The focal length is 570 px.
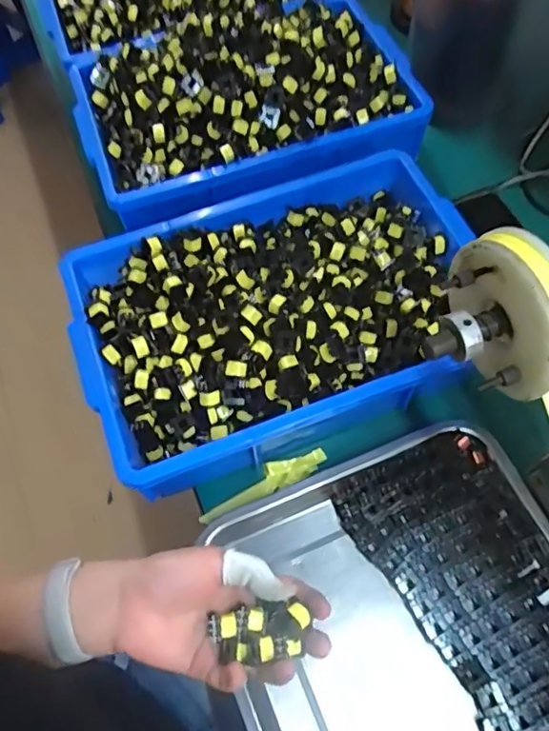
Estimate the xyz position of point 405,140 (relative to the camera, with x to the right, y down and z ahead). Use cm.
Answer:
(14.5, -24.9, 62.7)

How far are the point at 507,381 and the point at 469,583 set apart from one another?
21.8 cm

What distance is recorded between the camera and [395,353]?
0.509 metres

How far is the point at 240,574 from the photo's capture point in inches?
15.01

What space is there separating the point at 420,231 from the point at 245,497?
0.976 feet

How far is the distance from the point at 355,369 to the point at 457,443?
12.2cm

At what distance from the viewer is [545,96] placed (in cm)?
69.4

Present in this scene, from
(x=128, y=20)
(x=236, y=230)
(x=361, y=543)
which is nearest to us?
(x=361, y=543)

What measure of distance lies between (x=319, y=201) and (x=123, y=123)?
0.225 metres

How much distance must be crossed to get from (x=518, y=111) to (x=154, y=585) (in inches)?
27.63

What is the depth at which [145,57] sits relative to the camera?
0.642 m

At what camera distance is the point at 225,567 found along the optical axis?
0.380m

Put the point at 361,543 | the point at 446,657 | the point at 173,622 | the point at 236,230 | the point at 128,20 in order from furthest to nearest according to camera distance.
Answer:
the point at 128,20
the point at 236,230
the point at 361,543
the point at 446,657
the point at 173,622

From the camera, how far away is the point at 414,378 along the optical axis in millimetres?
467

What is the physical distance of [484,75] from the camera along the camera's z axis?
70.2 centimetres

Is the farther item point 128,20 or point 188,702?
point 128,20

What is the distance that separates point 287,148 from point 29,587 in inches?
18.48

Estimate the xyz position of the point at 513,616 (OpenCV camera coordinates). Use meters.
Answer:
(0.193, 0.203, 0.458)

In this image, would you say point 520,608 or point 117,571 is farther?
point 520,608

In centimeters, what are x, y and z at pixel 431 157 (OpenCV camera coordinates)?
(22.4, -29.7, 80.9)

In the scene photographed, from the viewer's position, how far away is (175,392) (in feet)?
1.585

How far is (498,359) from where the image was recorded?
0.347 meters

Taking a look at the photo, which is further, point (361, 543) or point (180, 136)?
point (180, 136)
